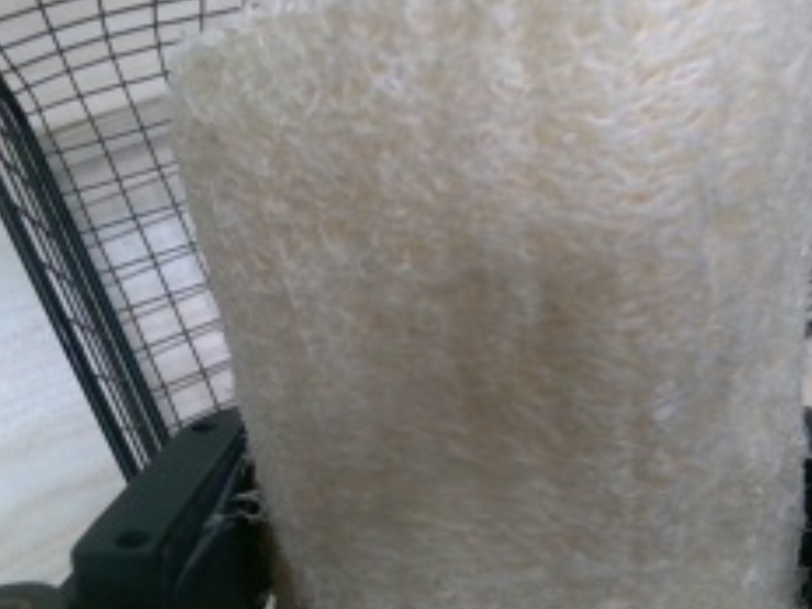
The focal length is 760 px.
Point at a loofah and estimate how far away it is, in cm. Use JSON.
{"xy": [505, 372], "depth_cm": 5.1}
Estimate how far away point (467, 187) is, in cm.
4.6
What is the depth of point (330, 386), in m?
0.054
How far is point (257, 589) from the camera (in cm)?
8.8
